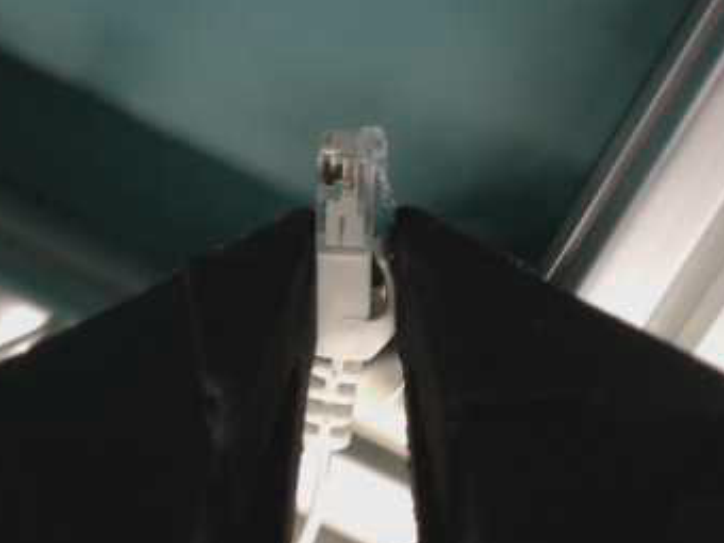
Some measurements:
Tell me the distance from the viewpoint to point 277,28. A rough figure will do. Use a full sentence.
Relative to the camera, point 277,28 sits at a depth of 22 centimeters.

Q: distance between point 612,363 and point 486,143? A rough figure will do. Use a full sentence.
Measured in 3D, the distance from point 612,363 to point 486,143 is 14 centimeters.

point 486,143 vs point 650,397, which is further away
Use a full sentence.
Between point 650,397 and point 486,143, the one that lies farther from the camera is point 486,143.

Which one is more distant from the lens: point 58,75 or point 612,363? Use a full sentence.
Comparing point 612,363 and point 58,75, the more distant object is point 58,75.

From where this photo was taken, how far away is point 354,96? A rough figure will do. Use a full sentence.
The distance from the camera to point 354,96 is 23 centimeters.

Distance of point 292,62 from the lens? A rough figure will do. Use a full sentence.
From the lens, point 292,62 is about 23 centimeters away.

